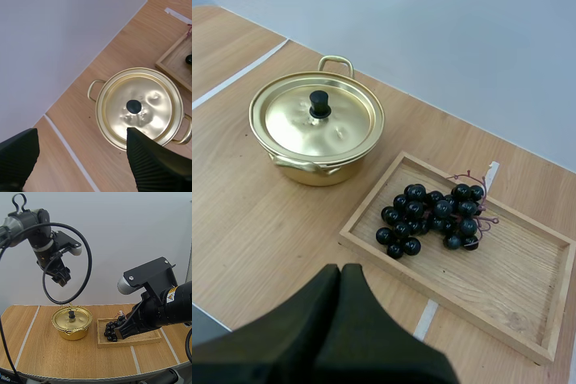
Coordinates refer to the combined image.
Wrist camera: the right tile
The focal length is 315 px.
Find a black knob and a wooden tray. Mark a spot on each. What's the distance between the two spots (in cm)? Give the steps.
Black knob: pixel (319, 103), depth ≈ 37.2 cm
Wooden tray: pixel (520, 287), depth ≈ 37.1 cm
Gap in the image plane ≈ 32.4 cm
Depth gap = 37.2 - 37.1 = 0.1 cm
Straight-line distance = sqrt(gap in the image plane^2 + depth gap^2) = sqrt(32.4^2 + 0.1^2) = 32.4 cm
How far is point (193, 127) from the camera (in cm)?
45.5
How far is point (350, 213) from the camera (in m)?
0.41
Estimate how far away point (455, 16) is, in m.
0.43
